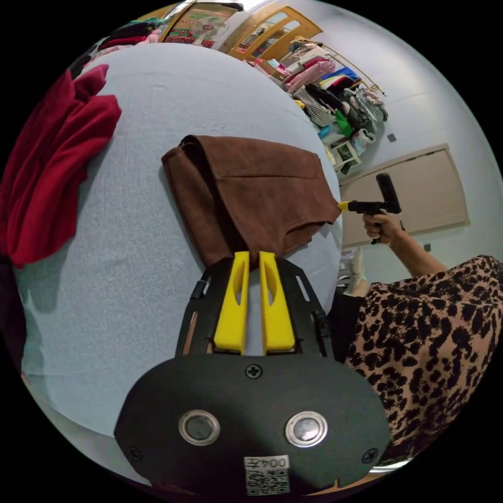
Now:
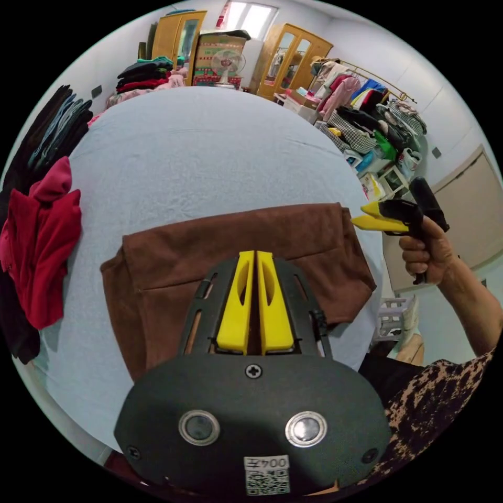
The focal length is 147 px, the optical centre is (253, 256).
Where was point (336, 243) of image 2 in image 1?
[314, 176]
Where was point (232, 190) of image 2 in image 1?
[251, 129]
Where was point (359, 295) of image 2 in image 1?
[330, 209]
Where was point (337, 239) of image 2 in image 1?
[314, 174]
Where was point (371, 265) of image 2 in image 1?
[332, 198]
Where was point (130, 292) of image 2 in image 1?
[199, 176]
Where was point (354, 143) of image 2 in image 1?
[315, 117]
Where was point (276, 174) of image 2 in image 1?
[273, 127]
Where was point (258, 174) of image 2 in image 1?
[263, 124]
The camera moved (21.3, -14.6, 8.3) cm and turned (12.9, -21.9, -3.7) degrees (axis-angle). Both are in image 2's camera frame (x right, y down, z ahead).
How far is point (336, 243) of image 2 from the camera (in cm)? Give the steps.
Match in image 1: (314, 176)
Lens distortion: too large to triangulate
Depth by eye ≈ 32.6 cm
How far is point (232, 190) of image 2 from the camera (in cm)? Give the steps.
Match in image 1: (251, 129)
Lens distortion: too large to triangulate
Depth by eye ≈ 32.2 cm
